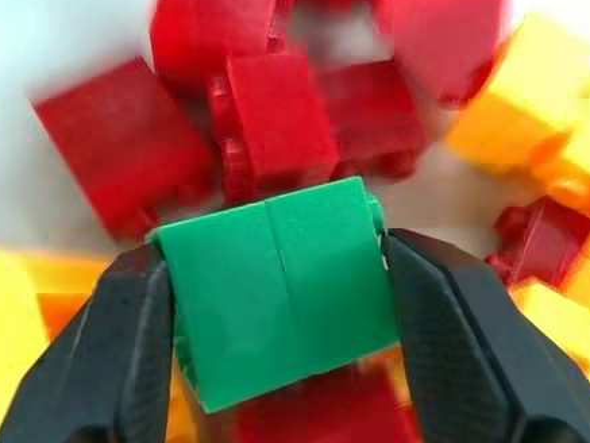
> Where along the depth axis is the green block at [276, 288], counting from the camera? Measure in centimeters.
Roughly 9.2 cm from the viewpoint.
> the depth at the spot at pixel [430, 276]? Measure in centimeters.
About 7.9 cm from the camera.
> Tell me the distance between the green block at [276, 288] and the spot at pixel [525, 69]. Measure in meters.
Best guess: 0.079 m.
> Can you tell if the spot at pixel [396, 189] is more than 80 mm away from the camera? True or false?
true
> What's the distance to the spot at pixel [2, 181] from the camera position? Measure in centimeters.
12.9 cm from the camera.
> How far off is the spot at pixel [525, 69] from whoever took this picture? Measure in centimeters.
12.4 cm.
